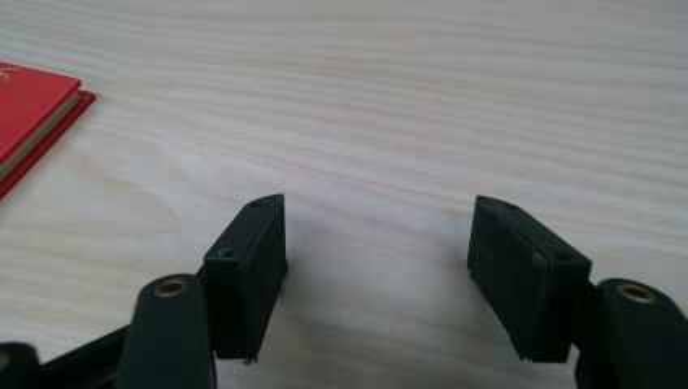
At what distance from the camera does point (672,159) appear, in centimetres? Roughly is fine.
13
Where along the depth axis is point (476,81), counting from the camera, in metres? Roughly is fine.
0.15
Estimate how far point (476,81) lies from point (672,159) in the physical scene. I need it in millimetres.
76
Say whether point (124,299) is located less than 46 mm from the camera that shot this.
no
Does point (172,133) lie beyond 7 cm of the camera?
yes
